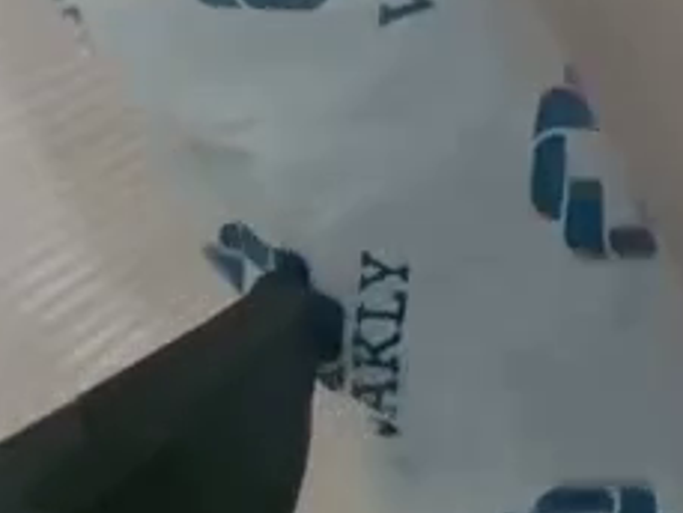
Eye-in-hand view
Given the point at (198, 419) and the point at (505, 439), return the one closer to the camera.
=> point at (198, 419)
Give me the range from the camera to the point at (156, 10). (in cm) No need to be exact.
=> 11
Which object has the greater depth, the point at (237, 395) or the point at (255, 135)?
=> point at (255, 135)
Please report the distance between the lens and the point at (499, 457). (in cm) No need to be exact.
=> 12
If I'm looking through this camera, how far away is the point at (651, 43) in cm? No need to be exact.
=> 16
